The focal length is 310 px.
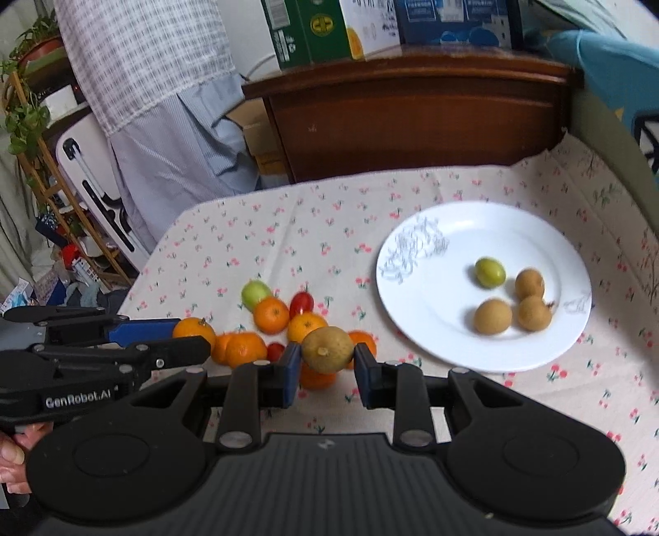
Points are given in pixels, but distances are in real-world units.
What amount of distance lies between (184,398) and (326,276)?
0.776ft

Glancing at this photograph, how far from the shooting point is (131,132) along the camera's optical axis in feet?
1.742

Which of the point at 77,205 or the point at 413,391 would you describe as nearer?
the point at 413,391

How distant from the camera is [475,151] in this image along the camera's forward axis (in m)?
0.380

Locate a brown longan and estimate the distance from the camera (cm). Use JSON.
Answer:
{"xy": [327, 349], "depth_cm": 13.9}

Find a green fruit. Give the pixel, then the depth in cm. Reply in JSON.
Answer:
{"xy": [489, 271], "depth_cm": 23.2}

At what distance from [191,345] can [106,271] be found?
1.042 m

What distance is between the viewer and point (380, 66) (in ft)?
1.054

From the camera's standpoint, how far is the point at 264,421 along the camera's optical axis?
0.208m

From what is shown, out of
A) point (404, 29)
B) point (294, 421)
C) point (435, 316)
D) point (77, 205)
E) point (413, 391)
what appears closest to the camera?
point (413, 391)

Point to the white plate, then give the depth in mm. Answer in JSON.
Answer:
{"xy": [433, 330], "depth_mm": 221}

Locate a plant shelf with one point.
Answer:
(29,123)

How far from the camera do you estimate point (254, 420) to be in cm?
6.5

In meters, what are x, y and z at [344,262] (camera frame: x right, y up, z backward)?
(0.019, 0.015, -0.310)

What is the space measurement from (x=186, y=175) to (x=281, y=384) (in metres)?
0.660

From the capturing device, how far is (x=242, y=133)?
623 mm

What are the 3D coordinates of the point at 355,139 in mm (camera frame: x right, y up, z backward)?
(45, 207, -429)

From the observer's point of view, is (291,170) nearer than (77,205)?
Yes

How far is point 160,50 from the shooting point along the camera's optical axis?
0.436 meters

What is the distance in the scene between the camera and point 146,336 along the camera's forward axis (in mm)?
188

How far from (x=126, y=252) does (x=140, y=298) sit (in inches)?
24.15
